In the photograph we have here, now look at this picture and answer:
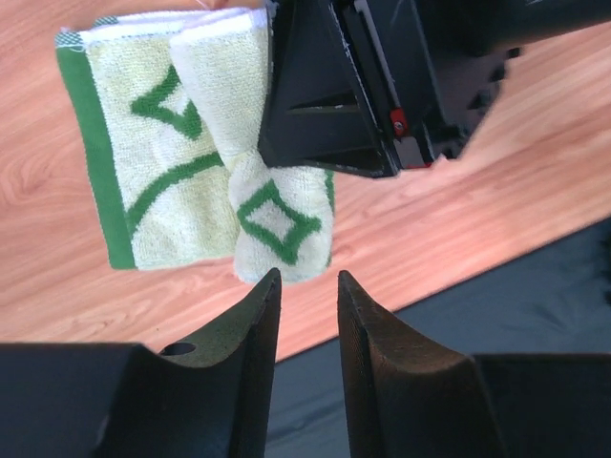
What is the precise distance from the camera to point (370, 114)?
10.7 centimetres

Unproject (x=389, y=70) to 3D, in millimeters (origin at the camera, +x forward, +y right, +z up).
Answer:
(91, 19, 40)

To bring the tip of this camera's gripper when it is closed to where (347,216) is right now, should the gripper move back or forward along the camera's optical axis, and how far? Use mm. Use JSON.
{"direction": "forward", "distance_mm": 76}

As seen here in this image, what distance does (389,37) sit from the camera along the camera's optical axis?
85mm

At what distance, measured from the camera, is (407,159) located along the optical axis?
10.4cm

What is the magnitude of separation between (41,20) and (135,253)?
11.8 centimetres

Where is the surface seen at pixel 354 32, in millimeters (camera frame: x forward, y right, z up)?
(95, 11, 51)

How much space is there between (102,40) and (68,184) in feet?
0.264

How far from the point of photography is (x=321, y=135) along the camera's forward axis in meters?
0.143

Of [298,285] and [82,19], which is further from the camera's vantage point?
[298,285]

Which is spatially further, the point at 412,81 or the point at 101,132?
the point at 101,132

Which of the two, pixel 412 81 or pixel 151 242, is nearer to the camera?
pixel 412 81

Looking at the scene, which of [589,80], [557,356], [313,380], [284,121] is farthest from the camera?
[313,380]

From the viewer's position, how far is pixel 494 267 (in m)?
0.249

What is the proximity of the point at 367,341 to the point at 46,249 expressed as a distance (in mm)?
215

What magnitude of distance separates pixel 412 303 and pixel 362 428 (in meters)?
0.187

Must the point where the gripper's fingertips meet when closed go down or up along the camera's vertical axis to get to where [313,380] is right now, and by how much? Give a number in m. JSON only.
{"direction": "down", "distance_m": 0.087}

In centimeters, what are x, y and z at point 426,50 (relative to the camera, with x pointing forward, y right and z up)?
(8.2, 2.5, 4.0)

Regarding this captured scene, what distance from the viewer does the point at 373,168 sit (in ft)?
0.402

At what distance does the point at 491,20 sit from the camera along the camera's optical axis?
3.22 inches

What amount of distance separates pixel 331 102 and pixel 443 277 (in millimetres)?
162

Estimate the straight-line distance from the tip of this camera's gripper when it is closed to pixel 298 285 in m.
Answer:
0.092

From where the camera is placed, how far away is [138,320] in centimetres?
23.9

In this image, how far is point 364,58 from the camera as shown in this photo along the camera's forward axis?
0.322 ft

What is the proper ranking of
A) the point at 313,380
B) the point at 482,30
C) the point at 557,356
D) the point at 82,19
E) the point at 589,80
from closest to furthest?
the point at 557,356
the point at 482,30
the point at 82,19
the point at 589,80
the point at 313,380

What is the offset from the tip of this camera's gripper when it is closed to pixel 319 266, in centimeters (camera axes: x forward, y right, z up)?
(3.6, 0.5, 0.3)

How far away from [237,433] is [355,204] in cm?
17.1
